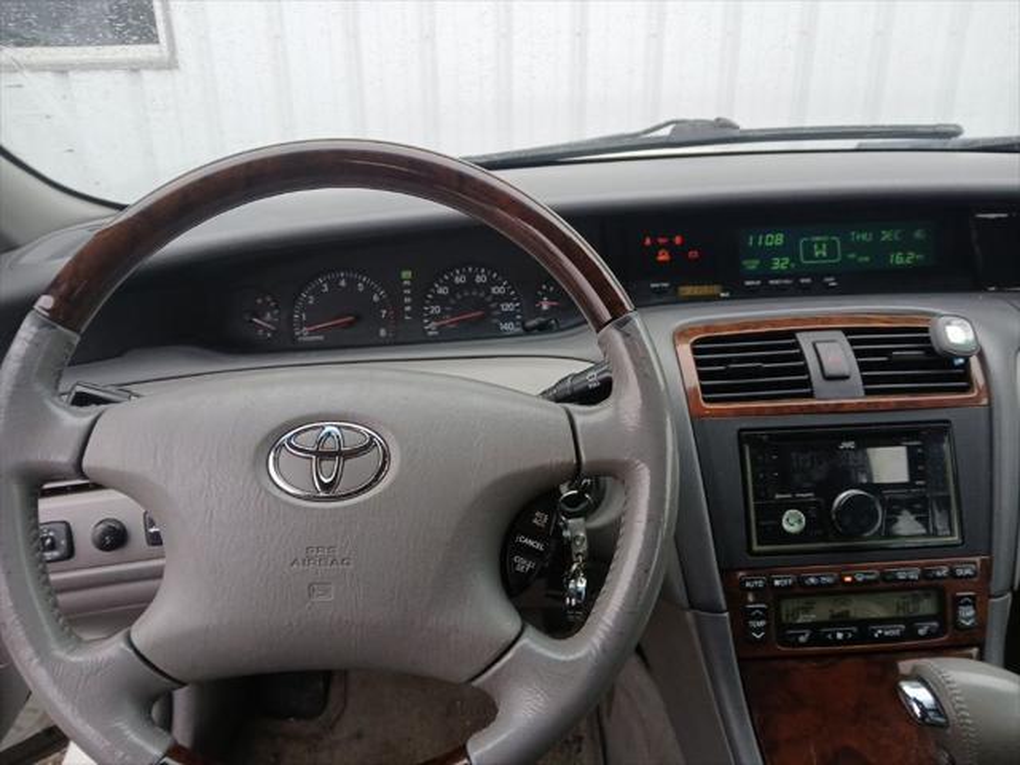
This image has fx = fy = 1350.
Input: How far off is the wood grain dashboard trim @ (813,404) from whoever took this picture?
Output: 1.100 m from the camera.
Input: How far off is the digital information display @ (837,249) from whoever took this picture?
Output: 1.227 m from the camera.
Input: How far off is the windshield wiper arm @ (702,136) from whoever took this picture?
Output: 1.226 m from the camera.
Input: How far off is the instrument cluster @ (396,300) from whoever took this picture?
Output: 1.226 m from the camera.
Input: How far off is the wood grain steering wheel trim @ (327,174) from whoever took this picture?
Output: 0.867 m from the camera.
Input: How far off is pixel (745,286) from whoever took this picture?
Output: 1.222 m from the camera.
